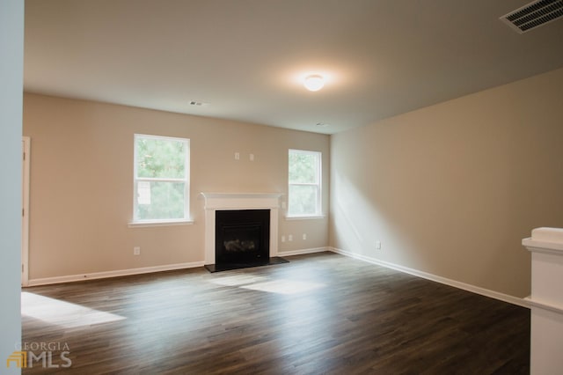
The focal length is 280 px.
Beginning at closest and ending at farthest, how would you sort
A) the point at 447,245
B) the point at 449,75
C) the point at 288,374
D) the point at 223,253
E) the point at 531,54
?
the point at 288,374 < the point at 531,54 < the point at 449,75 < the point at 447,245 < the point at 223,253

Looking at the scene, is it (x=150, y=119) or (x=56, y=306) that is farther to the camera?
(x=150, y=119)

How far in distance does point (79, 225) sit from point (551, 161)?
6031mm

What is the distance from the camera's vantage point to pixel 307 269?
468 cm

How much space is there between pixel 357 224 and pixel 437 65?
3337mm

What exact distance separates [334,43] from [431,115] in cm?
250

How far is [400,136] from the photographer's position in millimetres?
4680

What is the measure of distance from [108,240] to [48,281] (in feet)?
2.82

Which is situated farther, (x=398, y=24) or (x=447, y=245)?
(x=447, y=245)

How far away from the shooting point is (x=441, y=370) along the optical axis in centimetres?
206

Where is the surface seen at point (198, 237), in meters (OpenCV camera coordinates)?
(-1.46, 0.87, 4.87)

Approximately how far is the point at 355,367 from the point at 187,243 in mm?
3489

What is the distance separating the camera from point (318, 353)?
7.40ft

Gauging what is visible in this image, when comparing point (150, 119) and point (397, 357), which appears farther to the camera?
point (150, 119)

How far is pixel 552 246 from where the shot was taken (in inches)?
43.3

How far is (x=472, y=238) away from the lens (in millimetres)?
3699

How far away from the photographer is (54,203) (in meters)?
3.91

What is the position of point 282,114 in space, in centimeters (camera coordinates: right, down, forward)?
(2, -125, 478)

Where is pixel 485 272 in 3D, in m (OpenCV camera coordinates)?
(2.62, 1.09, 3.57)

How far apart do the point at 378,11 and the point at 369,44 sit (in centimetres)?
46

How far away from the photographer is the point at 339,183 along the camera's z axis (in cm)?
604

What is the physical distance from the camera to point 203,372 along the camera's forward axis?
2006 mm

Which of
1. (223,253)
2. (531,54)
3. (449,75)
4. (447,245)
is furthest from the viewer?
(223,253)
